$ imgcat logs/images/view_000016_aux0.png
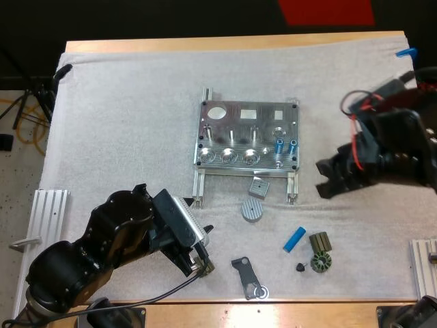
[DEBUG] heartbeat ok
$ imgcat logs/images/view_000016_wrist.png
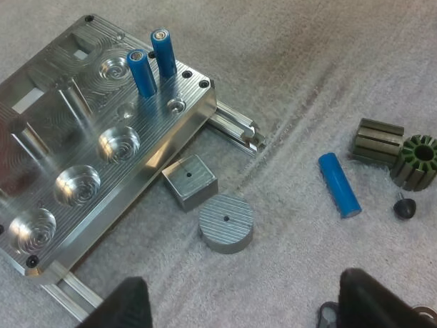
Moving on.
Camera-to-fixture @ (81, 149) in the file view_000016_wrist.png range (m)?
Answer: 0.407
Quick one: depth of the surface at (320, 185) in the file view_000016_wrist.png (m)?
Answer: 0.432
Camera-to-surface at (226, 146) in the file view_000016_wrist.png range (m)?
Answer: 0.464
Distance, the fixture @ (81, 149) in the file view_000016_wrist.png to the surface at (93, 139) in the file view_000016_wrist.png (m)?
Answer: 0.014
